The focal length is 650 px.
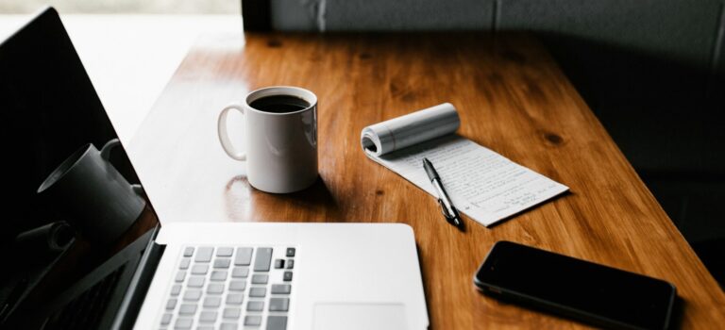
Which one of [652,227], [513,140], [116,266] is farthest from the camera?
[513,140]

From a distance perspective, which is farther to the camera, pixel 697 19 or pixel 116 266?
pixel 697 19

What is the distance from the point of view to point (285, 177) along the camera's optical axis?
82cm

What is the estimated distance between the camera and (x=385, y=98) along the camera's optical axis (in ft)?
3.70

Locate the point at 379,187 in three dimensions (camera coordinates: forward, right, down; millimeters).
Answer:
(857, 22, 29)

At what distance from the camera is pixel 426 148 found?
961 millimetres

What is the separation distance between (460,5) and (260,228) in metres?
0.92

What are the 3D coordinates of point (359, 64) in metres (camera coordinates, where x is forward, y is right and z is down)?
(1.29, -0.01, -0.20)

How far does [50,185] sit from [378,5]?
3.51 feet

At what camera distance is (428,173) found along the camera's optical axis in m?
0.87

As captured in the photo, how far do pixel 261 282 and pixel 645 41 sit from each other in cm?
125

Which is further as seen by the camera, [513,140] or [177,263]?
[513,140]

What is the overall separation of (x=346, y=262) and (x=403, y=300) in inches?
3.3

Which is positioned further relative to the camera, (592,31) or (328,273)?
(592,31)

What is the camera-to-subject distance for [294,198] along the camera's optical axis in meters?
0.82

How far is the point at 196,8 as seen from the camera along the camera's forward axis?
1.70 m

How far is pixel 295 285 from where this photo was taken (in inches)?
25.7

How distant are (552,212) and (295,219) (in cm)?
31

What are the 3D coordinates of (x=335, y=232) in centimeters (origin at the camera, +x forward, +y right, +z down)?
(75, -3, 8)

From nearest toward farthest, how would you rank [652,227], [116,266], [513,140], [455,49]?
[116,266] < [652,227] < [513,140] < [455,49]

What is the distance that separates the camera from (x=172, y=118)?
1.03 m

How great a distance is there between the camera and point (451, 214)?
78cm

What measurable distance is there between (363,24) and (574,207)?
2.78 ft
